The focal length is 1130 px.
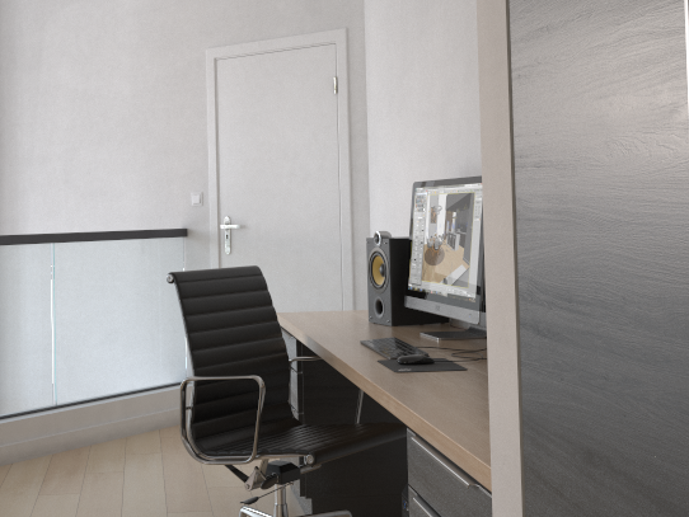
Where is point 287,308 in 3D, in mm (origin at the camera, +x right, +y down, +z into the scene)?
(-308, 266, 6135)

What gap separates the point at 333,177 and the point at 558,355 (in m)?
4.35

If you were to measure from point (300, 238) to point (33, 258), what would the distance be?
4.64 ft

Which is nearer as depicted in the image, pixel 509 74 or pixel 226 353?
pixel 509 74

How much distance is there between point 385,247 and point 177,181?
8.51ft

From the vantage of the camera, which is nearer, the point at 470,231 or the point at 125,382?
the point at 470,231

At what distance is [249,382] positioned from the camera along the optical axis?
3.87m

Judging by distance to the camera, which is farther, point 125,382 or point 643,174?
point 125,382

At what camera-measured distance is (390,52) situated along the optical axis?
521 cm

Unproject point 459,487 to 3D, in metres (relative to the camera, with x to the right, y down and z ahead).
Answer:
(0.21, 0.42, 2.15)

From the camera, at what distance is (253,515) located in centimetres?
398

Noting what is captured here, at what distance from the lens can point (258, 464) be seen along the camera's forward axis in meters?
5.38

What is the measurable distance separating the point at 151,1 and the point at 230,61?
0.75m

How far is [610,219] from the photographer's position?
1426 mm

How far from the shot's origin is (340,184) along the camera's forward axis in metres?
5.90

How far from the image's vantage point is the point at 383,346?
11.7 feet

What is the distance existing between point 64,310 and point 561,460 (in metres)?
4.51

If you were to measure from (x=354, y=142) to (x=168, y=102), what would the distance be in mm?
1352

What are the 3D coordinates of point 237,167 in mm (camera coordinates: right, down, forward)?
(-602, -513, 6291)

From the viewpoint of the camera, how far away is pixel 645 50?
1309mm

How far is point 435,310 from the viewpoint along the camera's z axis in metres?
3.91

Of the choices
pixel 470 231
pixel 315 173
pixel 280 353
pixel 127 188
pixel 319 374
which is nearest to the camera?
pixel 470 231

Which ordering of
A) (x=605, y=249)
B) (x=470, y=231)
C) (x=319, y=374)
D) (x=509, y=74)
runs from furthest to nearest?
(x=319, y=374) → (x=470, y=231) → (x=509, y=74) → (x=605, y=249)
